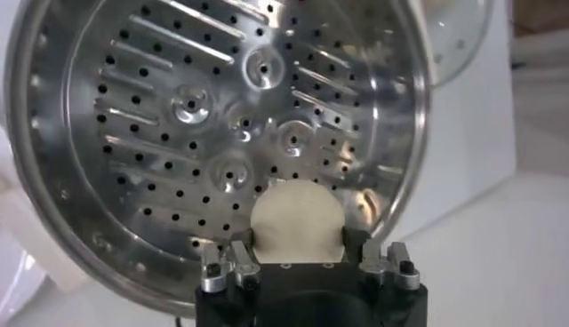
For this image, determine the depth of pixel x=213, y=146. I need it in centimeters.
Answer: It's about 27.1 cm away.
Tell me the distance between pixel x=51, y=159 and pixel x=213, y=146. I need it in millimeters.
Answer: It's about 120 mm.
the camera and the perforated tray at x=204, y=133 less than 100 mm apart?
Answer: No
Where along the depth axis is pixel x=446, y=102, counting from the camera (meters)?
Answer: Around 0.534 m.
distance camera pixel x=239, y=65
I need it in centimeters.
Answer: I'd say 26.5 cm.
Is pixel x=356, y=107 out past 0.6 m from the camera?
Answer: No
